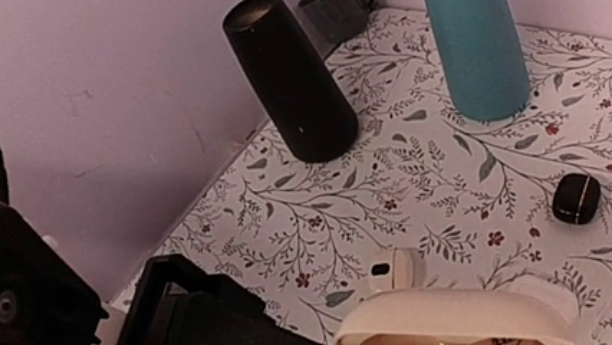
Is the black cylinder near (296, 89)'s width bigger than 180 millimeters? no
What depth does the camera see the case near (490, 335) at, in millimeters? 90
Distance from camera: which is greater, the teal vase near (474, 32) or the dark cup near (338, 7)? dark cup
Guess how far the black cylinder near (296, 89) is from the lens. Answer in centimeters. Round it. 55
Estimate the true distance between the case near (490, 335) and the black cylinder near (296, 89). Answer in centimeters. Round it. 48
